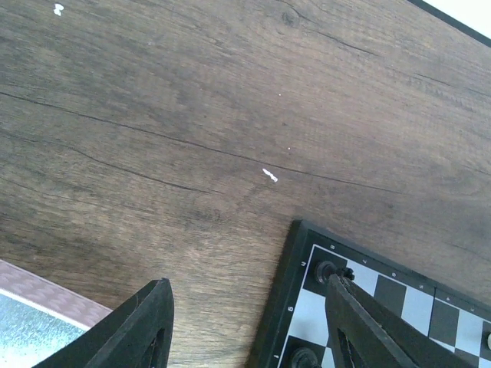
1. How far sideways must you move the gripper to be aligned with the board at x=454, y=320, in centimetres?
17.9 centimeters right, approximately.
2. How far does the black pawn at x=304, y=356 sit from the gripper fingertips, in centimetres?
It's 13.8 centimeters.
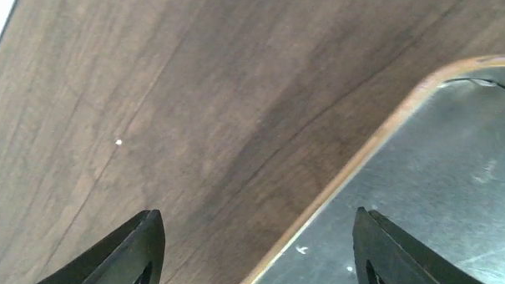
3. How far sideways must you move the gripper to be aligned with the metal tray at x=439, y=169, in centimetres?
7.0 centimeters right, approximately.
